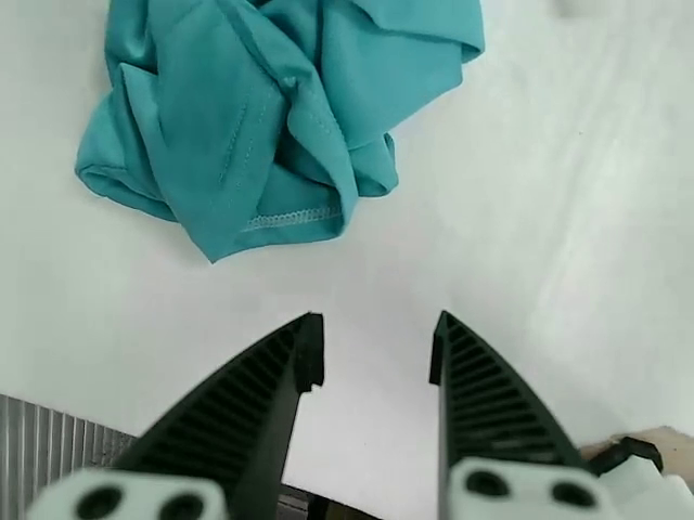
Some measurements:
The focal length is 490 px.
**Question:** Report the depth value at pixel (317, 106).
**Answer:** 6.9 inches.

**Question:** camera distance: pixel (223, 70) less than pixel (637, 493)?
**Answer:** Yes.

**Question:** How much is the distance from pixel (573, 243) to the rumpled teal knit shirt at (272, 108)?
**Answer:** 5.4 inches.

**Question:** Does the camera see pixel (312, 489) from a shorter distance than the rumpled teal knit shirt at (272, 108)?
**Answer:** No.

